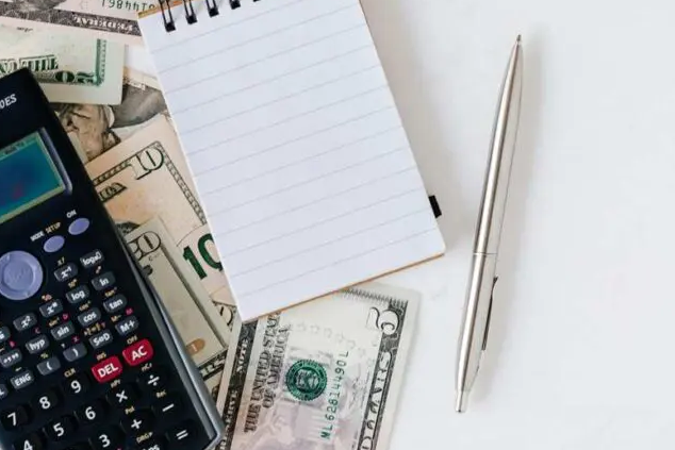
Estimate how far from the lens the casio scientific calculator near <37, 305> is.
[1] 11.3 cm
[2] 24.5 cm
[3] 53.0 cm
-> 3
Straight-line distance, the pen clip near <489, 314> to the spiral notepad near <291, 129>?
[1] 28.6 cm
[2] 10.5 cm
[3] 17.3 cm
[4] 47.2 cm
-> 2
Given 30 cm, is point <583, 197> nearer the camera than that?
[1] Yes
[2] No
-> 2
